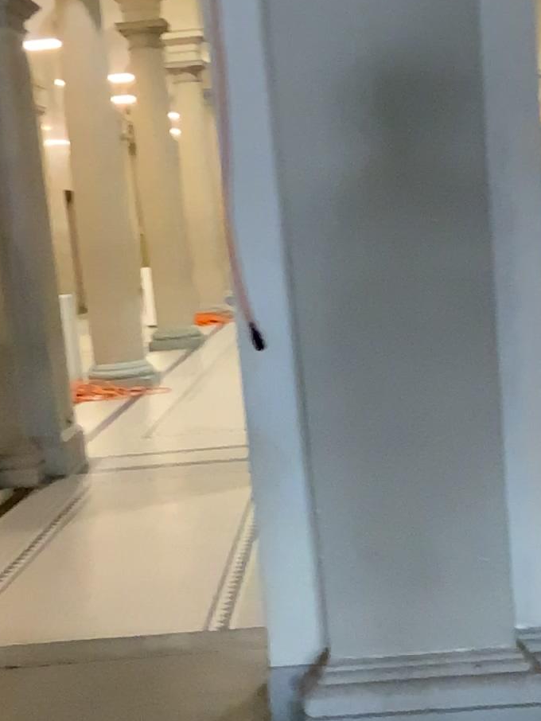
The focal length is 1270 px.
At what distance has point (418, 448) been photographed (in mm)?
3559

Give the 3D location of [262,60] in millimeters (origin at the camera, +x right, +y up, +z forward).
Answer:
(-19, 821, 3538)

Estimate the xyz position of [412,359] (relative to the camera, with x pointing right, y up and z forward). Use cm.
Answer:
(40, 0, 353)

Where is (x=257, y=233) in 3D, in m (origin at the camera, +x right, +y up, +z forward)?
(-0.04, 0.36, 3.62)

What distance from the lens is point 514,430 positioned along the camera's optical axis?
3.65 m

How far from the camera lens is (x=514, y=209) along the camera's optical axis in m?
3.57

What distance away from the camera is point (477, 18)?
3.48 meters

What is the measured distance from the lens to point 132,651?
15.4 feet

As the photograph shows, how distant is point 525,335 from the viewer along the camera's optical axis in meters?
3.67

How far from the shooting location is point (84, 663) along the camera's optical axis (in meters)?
4.62

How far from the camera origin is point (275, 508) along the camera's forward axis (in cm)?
374

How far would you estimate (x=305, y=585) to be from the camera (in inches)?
146
